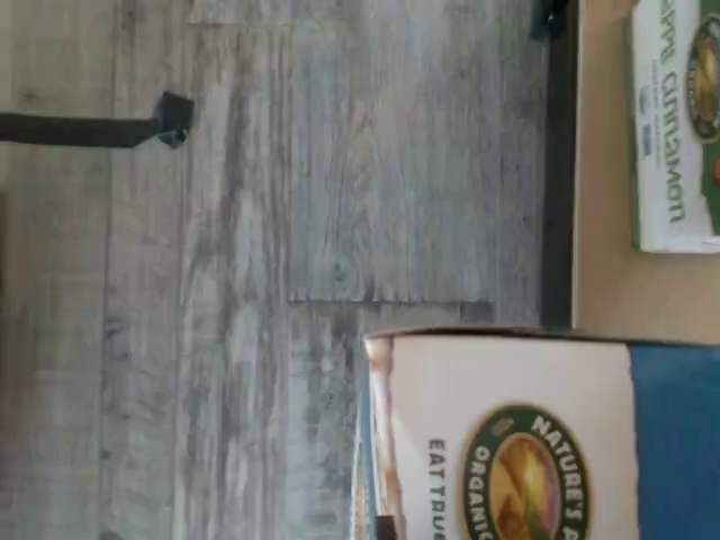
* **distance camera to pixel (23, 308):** 436 mm
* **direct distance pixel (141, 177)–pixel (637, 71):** 300 mm
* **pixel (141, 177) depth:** 439 mm
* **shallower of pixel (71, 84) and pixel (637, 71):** pixel (637, 71)
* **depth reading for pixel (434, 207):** 434 mm
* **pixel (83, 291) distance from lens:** 436 mm
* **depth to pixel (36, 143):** 441 mm
